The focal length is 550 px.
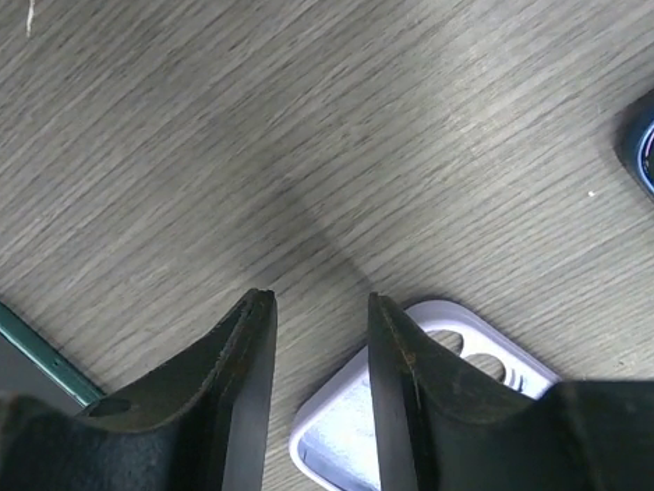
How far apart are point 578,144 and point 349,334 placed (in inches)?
3.20

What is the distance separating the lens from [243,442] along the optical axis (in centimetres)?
8.3

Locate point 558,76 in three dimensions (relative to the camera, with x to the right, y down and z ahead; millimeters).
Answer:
(55, -40, 127)

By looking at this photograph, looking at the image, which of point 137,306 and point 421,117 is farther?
point 137,306

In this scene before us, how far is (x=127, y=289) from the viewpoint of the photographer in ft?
0.530

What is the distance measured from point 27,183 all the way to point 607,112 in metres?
0.151

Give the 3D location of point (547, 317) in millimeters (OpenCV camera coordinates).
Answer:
(63, 21, 156)

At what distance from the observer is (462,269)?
152mm

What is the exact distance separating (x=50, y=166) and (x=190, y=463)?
11.9 cm

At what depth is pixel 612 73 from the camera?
0.126 meters

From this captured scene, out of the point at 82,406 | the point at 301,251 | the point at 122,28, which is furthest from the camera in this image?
the point at 82,406

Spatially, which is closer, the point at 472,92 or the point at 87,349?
the point at 472,92

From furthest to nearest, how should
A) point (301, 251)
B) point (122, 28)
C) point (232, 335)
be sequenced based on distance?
point (301, 251) > point (122, 28) > point (232, 335)

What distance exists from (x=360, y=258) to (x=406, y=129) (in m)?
0.038

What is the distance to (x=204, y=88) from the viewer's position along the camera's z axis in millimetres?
134

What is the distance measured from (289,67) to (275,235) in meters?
0.045

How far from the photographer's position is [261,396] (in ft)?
0.356

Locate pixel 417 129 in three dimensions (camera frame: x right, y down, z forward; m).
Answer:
(0.022, -0.029, 0.135)

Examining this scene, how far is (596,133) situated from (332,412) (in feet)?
0.361

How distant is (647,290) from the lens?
151 mm

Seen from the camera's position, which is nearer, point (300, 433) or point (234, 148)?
point (234, 148)

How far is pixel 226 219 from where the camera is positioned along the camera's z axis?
0.490 ft

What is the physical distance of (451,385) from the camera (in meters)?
0.081
